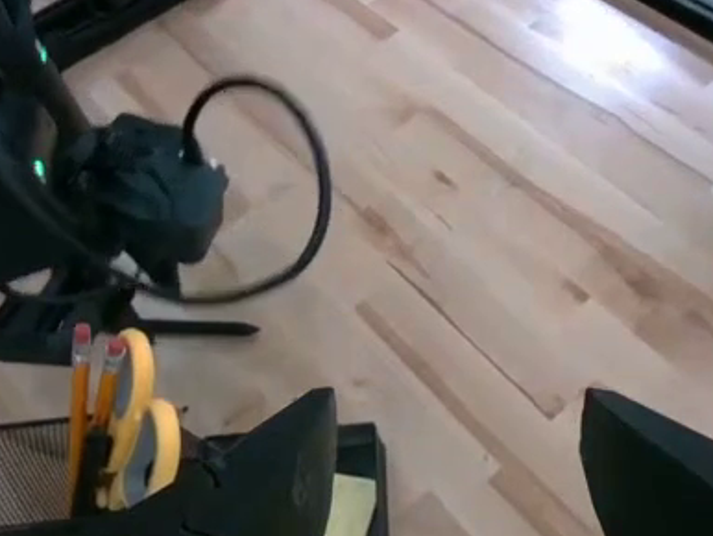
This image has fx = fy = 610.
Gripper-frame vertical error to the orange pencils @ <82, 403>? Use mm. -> down: 89 millimeters
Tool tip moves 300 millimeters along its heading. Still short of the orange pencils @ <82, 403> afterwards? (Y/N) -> N
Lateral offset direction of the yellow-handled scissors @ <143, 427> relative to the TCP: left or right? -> left
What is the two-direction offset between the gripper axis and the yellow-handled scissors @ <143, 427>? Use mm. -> left: 136 millimeters, then down: 91 millimeters
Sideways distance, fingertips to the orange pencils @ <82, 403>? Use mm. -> left: 173 millimeters
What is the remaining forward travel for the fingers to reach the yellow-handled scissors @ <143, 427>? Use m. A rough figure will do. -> 0.15 meters
